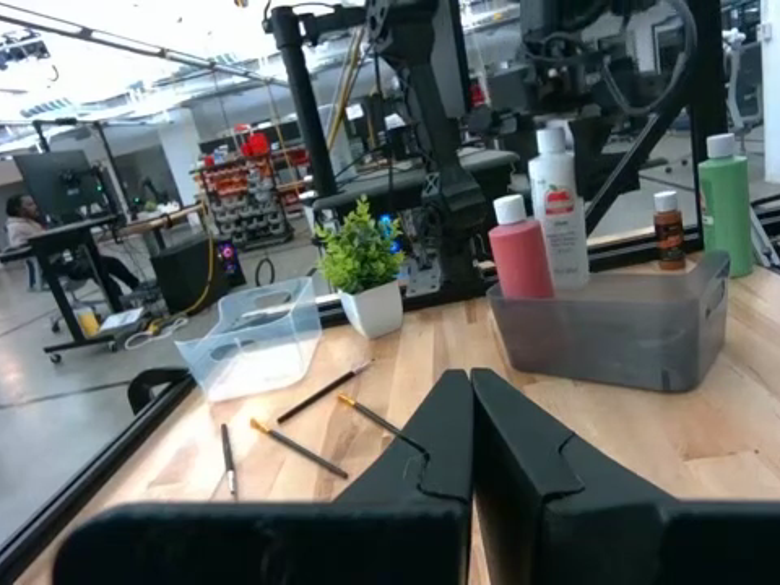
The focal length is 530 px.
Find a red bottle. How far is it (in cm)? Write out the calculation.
Pixel: (515, 236)
Endpoints: (507, 195), (528, 296)
Size in the image = sqrt((528 - 507)^2 + (296 - 195)^2) = 103 px
Actual size ≈ 9.9 cm
Distance = focal length * actual size / size in the image = 530 * 9.9 / 103 = 50.9 cm
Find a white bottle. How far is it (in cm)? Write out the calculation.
Pixel: (558, 205)
Endpoints: (547, 129), (569, 287)
Size in the image = sqrt((569 - 547)^2 + (287 - 129)^2) = 160 px
Actual size ≈ 16.1 cm
Distance = focal length * actual size / size in the image = 530 * 16.1 / 160 = 53.3 cm
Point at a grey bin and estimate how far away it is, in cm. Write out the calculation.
Pixel: (628, 332)
Endpoints: (508, 350), (724, 317)
Size in the image = sqrt((724 - 508)^2 + (350 - 317)^2) = 219 px
Actual size ≈ 19.5 cm
Distance = focal length * actual size / size in the image = 530 * 19.5 / 219 = 47.2 cm
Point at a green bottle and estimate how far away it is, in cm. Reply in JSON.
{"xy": [725, 169], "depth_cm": 58.0}
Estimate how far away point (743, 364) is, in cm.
44.4
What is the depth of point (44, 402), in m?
3.163
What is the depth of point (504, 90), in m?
0.520
